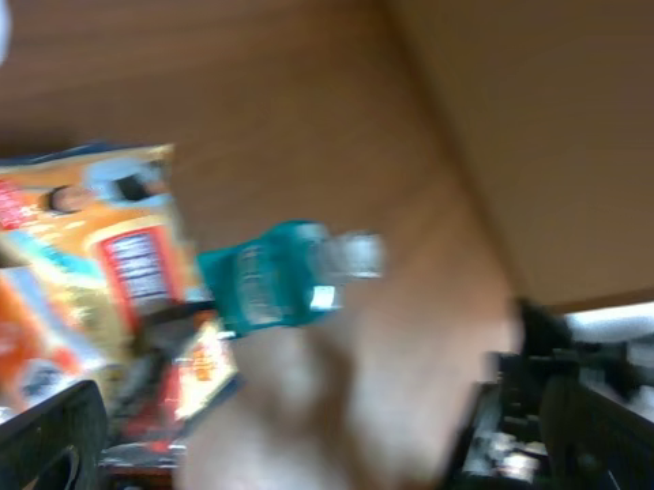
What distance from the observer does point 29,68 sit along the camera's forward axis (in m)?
0.325

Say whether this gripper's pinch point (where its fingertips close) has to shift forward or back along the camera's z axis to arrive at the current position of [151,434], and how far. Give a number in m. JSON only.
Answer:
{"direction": "forward", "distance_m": 0.171}

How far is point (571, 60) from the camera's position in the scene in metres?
0.763

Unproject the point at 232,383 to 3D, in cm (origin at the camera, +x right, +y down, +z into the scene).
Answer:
(-8.0, 11.6, 37.1)

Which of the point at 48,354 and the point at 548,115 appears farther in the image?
the point at 548,115

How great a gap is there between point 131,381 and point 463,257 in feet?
2.129

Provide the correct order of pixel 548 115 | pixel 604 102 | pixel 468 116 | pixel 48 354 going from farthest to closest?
pixel 468 116
pixel 548 115
pixel 604 102
pixel 48 354

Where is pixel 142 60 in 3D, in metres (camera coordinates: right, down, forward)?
(-0.169, -0.169, 0.402)

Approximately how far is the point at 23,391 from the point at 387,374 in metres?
0.403

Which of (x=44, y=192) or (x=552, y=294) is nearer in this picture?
(x=44, y=192)

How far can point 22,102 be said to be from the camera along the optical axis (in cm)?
31.6

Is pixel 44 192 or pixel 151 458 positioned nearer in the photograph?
pixel 44 192

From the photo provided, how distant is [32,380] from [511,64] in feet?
2.846

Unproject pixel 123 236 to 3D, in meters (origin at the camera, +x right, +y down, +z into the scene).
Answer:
(-0.130, -0.006, 0.282)

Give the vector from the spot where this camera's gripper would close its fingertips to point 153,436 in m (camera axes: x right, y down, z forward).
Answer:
(-0.105, 0.083, 0.173)

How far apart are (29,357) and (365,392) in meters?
0.361

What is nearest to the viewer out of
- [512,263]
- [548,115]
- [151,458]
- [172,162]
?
[151,458]

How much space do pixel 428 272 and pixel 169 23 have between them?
486 millimetres

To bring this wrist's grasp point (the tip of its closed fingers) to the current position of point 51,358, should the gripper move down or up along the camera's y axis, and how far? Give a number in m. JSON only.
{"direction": "down", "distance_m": 0.027}

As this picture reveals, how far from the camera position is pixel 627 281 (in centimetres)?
86.2

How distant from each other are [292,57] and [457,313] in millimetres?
469

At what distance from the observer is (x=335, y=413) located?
0.467 m

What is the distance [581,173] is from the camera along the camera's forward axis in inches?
32.62

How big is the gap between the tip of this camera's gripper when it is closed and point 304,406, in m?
0.365

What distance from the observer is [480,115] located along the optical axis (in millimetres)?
882

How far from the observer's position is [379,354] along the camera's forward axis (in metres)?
0.549

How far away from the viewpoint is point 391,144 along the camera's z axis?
718mm
